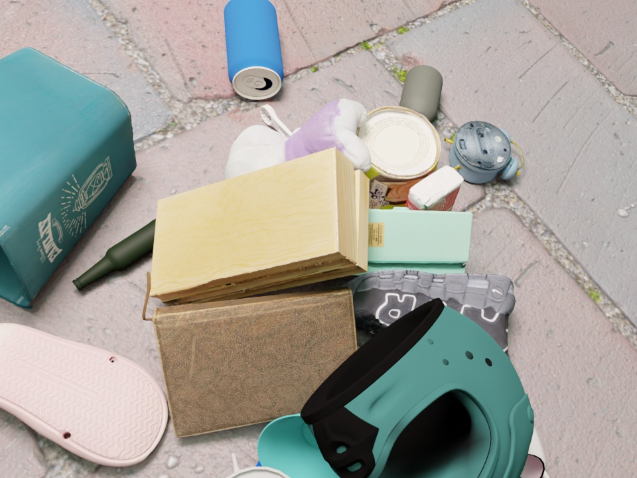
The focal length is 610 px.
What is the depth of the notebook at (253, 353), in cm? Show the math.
Opposite edges: (162, 371), (356, 348)
Real size ~ 21.4 cm
Apparent size = sqrt((356 - 162)**2 + (371 - 348)**2) = 195 px
Distance = focal length * real size / apparent size = 610 * 21.4 / 195 = 66.9 cm
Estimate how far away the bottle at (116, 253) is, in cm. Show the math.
Opposite edges: (75, 286), (154, 234)
Real size ~ 11.5 cm
Apparent size = sqrt((154 - 75)**2 + (286 - 234)**2) = 95 px
Distance = focal length * real size / apparent size = 610 * 11.5 / 95 = 73.8 cm
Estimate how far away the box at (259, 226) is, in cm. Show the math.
Opposite edges: (153, 251), (368, 206)
Real size ~ 25.4 cm
Apparent size = sqrt((368 - 153)**2 + (251 - 206)**2) = 220 px
Distance = focal length * real size / apparent size = 610 * 25.4 / 220 = 70.4 cm
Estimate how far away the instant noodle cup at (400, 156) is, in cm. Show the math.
Opposite edges: (398, 106), (398, 205)
Real size ~ 13.9 cm
Apparent size = 205 - 106 = 99 px
Distance = focal length * real size / apparent size = 610 * 13.9 / 99 = 85.6 cm
